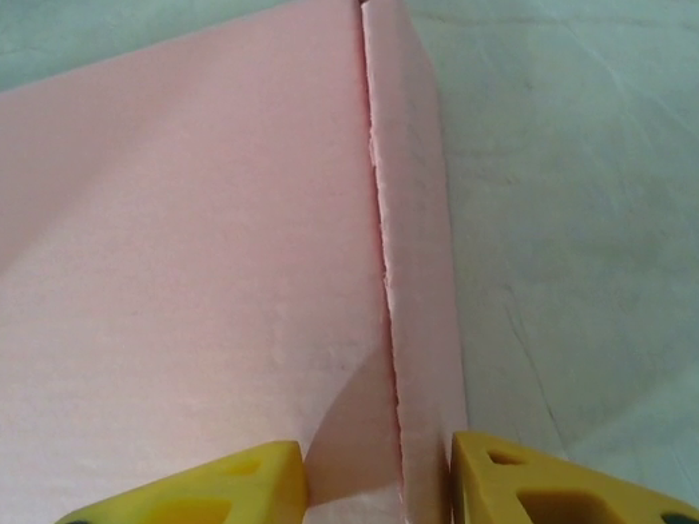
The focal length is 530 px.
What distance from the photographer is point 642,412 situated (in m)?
0.107

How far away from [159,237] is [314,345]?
0.040m

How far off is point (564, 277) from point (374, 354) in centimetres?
5.2

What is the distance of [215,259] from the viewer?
9.9 centimetres

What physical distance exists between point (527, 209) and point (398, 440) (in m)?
0.061

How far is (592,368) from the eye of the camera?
0.111 metres

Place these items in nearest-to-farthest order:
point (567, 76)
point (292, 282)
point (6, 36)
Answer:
point (292, 282) → point (567, 76) → point (6, 36)

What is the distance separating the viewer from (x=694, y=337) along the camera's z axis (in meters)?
0.104

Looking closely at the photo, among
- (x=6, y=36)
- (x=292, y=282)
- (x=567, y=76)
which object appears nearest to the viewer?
(x=292, y=282)

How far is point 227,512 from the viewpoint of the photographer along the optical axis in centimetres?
6.9

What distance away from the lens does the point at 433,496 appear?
8.2 cm

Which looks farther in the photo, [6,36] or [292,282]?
[6,36]

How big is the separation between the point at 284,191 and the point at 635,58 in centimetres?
8.0

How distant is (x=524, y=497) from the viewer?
69mm

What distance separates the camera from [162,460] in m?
0.102

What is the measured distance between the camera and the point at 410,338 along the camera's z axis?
8.4 cm

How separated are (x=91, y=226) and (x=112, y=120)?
23 millimetres

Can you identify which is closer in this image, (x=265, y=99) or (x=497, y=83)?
(x=265, y=99)

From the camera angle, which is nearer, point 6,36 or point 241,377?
point 241,377

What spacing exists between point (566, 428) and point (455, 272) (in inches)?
1.65

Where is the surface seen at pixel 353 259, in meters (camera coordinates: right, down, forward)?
(0.001, 0.000, 0.088)

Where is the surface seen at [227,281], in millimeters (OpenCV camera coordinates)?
(-22, 4, 98)

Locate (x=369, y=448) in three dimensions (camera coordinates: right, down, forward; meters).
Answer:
(0.003, 0.030, 0.084)
